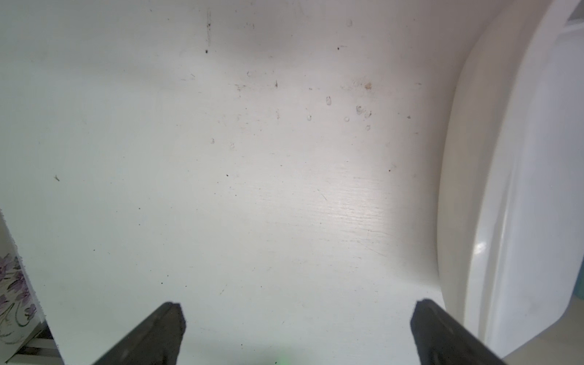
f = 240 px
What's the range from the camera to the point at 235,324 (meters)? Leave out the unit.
0.255
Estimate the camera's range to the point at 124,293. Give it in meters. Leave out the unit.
0.246
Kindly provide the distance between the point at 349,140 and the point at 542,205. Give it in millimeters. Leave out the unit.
131
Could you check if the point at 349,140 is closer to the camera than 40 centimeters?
yes
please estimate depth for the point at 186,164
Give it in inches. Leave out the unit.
7.5
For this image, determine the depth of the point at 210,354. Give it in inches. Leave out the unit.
10.8
